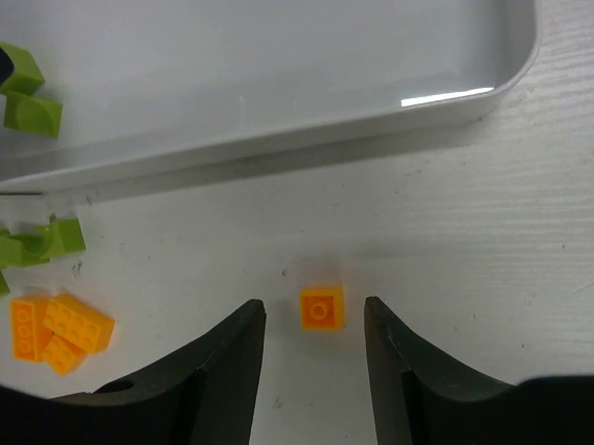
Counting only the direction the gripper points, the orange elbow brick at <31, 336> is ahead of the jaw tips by 2.0 cm.
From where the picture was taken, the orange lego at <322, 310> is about 16.7 cm away.
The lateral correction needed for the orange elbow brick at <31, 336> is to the left.
